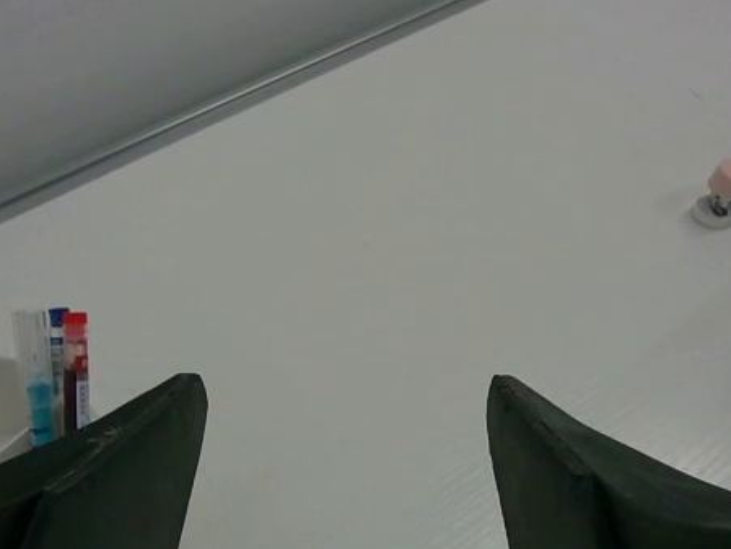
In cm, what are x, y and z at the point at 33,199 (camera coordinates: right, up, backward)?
(-25.4, 5.7, -49.0)

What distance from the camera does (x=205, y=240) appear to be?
1.448 ft

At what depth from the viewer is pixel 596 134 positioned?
1.586 feet

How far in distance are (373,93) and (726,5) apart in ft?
1.090

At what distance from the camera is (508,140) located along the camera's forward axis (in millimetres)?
485

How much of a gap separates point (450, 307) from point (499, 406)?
10.35 inches

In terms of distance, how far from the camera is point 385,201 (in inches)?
17.86

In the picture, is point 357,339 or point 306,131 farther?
point 306,131

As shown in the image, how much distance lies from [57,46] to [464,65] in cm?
31.8

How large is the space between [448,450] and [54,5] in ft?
1.344

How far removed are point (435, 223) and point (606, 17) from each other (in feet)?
0.954

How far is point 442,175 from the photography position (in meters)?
0.467

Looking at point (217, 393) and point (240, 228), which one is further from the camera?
point (240, 228)

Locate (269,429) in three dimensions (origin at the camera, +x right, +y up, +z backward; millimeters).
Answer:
(-54, -87, -351)

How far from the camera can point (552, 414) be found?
0.110m

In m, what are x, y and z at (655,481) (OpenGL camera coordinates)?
(0.037, -0.027, -0.080)

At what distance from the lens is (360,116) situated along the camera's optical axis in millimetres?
513

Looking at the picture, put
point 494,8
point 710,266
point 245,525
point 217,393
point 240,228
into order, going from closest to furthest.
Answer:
point 245,525
point 217,393
point 710,266
point 240,228
point 494,8

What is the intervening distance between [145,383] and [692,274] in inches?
13.48

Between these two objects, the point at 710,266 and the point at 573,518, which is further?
the point at 710,266

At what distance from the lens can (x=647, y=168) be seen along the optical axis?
45.7cm

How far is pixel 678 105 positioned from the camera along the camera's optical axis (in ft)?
1.631

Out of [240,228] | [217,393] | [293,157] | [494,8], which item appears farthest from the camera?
[494,8]
